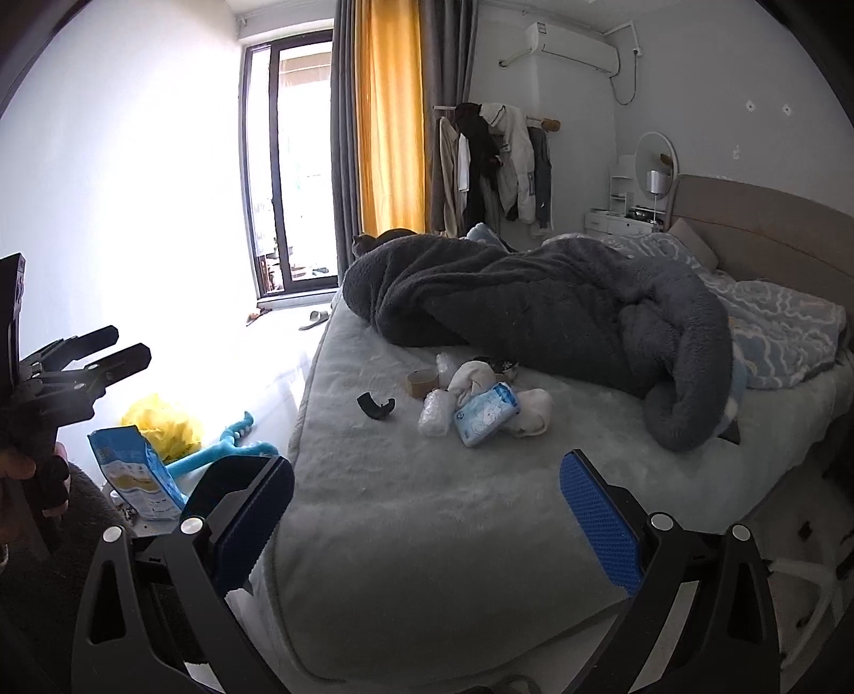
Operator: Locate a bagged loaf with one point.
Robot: Not in this picture.
Operator: Do you see a blue-and-white tissue pack anywhere? (yes/no)
Robot: Yes.
Operator: Find the grey bed and give the pixel.
Robot: <427, 534>
